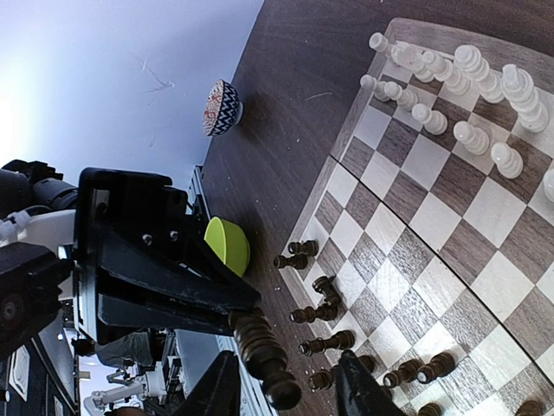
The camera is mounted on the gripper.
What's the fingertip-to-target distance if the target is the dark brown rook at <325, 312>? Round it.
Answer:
The gap between the jaw tips and the dark brown rook at <325, 312> is about 15cm.
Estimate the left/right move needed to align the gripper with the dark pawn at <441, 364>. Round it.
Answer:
The TCP must translate sideways to align with the dark pawn at <441, 364>, by 9cm right.
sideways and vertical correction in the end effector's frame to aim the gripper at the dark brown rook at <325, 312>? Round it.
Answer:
To line the gripper up with the dark brown rook at <325, 312> in its own frame, it should move 4cm right and 9cm down.
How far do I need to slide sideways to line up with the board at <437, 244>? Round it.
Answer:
The lateral offset of the board from the gripper fingertips is 10cm right.
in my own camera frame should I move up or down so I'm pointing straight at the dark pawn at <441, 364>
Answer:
For pointing at the dark pawn at <441, 364>, the required shift in the wrist image is down.
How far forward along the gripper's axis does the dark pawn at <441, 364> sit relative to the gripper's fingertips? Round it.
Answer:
Along the tool axis, the dark pawn at <441, 364> sits beyond the tool tip by 3cm.
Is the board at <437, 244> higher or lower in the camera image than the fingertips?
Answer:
In the camera image, the board at <437, 244> appears higher than the fingertips.
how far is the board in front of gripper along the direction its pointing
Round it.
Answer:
Projected onto the approach axis, the distance from the fingertips to the board comes to 8cm.
